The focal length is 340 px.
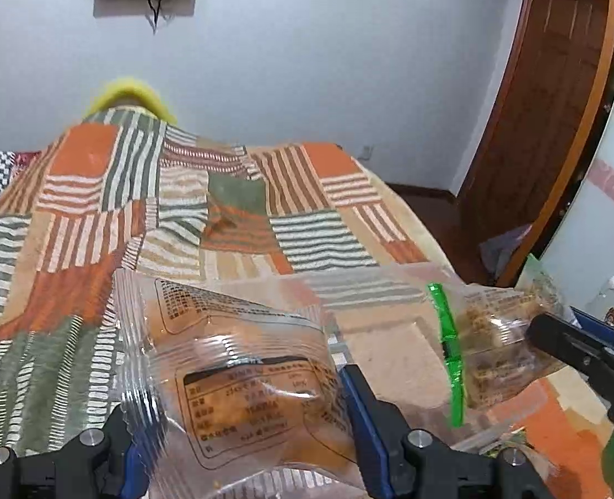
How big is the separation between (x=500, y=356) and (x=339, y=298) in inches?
8.07

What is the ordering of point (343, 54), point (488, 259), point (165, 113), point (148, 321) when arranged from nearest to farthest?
point (148, 321) → point (165, 113) → point (343, 54) → point (488, 259)

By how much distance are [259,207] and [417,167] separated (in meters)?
1.806

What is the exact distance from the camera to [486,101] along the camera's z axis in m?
1.917

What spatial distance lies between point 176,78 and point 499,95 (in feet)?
6.326

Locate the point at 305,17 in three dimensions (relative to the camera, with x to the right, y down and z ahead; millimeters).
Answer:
(35, -1053, 1276)

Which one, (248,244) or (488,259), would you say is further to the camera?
(488,259)

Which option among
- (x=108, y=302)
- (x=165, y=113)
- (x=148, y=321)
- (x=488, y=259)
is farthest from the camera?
(x=488, y=259)

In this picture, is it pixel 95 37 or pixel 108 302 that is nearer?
pixel 108 302

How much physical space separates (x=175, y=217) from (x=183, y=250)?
0.071 meters

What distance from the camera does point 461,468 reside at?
63 mm

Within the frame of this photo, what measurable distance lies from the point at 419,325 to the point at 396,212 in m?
0.329

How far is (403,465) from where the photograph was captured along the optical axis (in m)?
0.066

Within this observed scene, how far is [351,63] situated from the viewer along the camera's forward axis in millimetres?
1503

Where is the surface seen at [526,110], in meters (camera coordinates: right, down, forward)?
(1.377, -0.886, 1.648)

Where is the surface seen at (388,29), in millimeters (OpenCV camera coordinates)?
(454, -1124, 1435)

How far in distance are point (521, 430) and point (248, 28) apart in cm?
154.6

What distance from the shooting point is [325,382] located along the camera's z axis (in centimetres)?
9.6

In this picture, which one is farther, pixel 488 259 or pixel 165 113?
pixel 488 259

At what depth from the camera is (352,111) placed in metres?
1.685

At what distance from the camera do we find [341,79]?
1.544 m

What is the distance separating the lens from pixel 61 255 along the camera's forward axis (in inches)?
15.46

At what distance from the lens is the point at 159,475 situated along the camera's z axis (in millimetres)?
63
